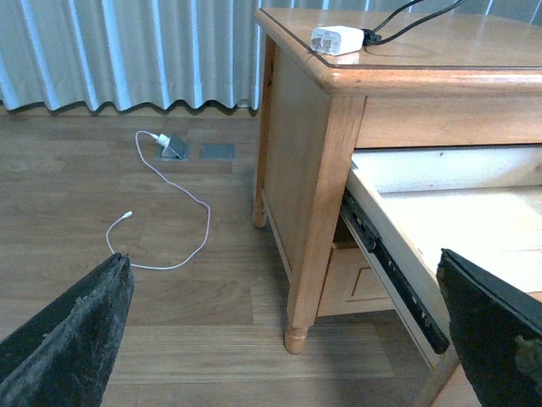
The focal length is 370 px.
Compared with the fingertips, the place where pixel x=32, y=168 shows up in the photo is higher.
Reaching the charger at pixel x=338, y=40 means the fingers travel 9.0 centimeters right, 1.4 centimeters up and 33.2 centimeters forward.
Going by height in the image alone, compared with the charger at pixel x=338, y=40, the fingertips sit lower.
